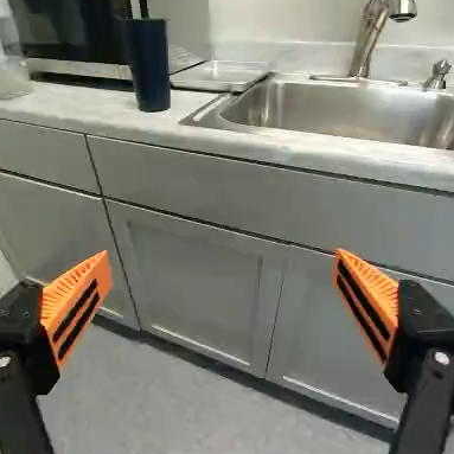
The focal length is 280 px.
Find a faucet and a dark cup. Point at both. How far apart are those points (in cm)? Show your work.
Faucet: at (396, 6), depth ≈ 56.0 cm
Dark cup: at (146, 34), depth ≈ 51.3 cm
Offset across the image ≈ 49.8 cm
Depth offset = 56.0 - 51.3 = 4.7 cm
Total distance = sqrt(offset across the image^2 + depth offset^2) = sqrt(49.8^2 + 4.7^2) = 50.0 cm
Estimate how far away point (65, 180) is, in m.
0.711
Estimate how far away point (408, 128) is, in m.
0.774
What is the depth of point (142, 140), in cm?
55.3
